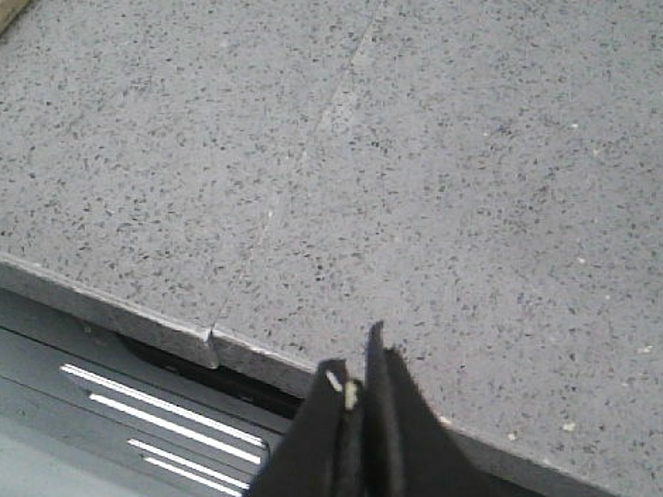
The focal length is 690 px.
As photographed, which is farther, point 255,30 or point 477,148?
point 255,30

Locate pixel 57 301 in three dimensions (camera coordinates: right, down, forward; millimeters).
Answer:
(-115, 22, 299)

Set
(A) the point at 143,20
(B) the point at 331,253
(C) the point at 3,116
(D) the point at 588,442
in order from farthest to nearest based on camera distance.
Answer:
(A) the point at 143,20 > (C) the point at 3,116 > (B) the point at 331,253 > (D) the point at 588,442

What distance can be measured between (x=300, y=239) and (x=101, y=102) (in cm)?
11.8

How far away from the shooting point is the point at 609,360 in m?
0.278

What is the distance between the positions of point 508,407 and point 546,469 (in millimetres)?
25

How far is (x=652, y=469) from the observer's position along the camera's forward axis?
0.260 meters

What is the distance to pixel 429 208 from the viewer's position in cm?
30.7

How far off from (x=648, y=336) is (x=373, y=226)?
121 millimetres

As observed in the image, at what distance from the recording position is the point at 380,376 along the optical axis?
0.104 m

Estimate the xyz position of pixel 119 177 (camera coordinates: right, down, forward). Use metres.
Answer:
(-0.093, -0.031, 0.308)

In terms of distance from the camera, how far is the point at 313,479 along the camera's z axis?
0.079 meters

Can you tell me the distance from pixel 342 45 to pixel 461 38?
6.2 centimetres

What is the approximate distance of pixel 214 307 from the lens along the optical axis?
0.922ft

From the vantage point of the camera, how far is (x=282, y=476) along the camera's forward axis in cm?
8.0

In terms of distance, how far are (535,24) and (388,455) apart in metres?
0.330

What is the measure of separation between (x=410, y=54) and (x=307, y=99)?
61 mm

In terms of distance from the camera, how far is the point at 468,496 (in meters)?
0.074

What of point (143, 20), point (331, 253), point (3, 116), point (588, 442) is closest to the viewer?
point (588, 442)

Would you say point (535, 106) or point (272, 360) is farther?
point (535, 106)

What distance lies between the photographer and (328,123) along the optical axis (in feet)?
1.071

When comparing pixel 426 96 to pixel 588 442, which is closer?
pixel 588 442

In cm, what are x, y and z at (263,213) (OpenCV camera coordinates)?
(-2.9, -1.5, 30.2)
